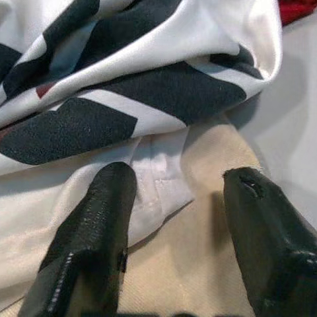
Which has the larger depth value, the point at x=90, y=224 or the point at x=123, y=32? The point at x=123, y=32.
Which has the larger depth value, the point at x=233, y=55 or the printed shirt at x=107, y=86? The point at x=233, y=55.
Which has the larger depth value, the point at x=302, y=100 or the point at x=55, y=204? The point at x=302, y=100.
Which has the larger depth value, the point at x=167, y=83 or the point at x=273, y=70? The point at x=273, y=70.
